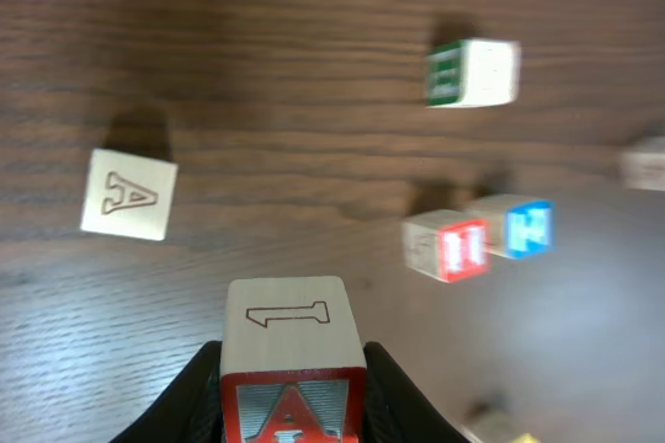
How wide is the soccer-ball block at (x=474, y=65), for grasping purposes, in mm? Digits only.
31
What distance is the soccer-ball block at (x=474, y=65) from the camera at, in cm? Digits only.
19.0
